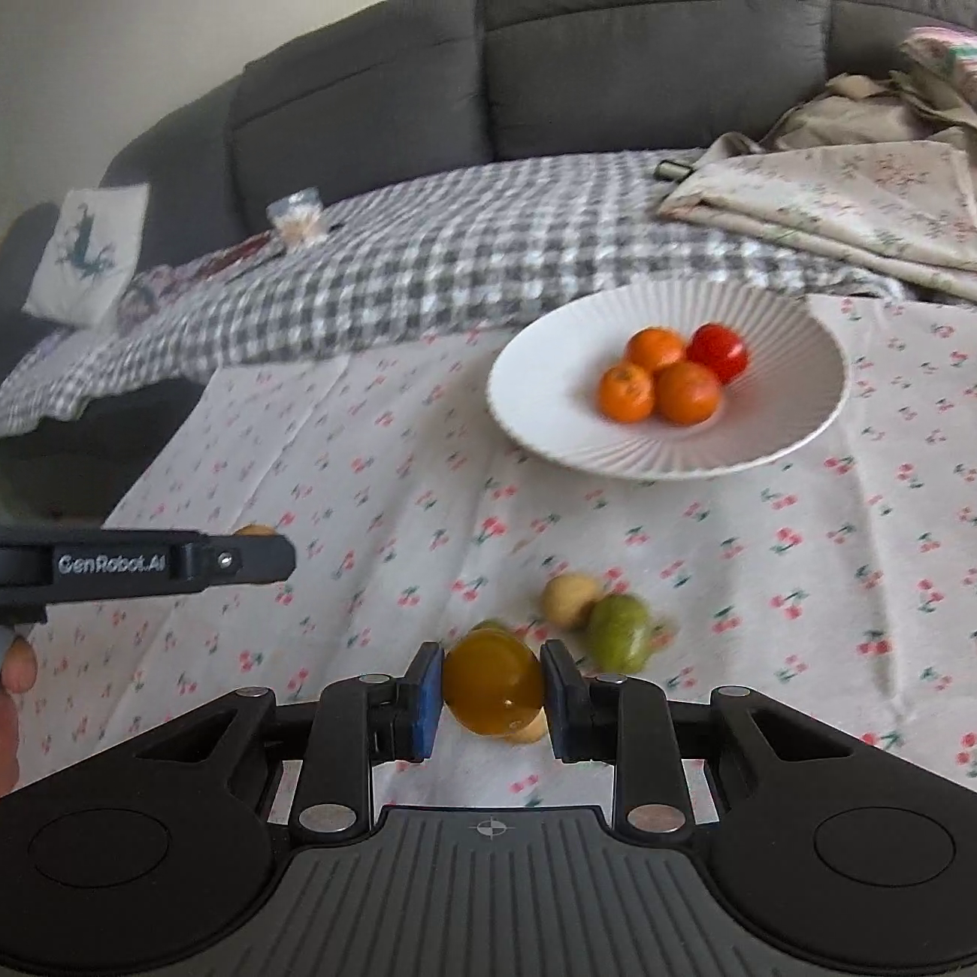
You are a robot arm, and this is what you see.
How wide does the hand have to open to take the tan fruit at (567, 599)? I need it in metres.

Looks like 0.027 metres.

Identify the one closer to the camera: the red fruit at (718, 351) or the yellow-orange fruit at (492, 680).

The yellow-orange fruit sits closer.

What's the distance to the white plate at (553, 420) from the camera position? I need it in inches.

The camera is 12.6 inches from the white plate at (553, 420).

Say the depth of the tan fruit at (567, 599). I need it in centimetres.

The camera is 24.1 centimetres from the tan fruit at (567, 599).

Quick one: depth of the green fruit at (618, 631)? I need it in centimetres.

Roughly 21.9 centimetres from the viewpoint.

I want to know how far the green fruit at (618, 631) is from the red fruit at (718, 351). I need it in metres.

Approximately 0.191 metres.

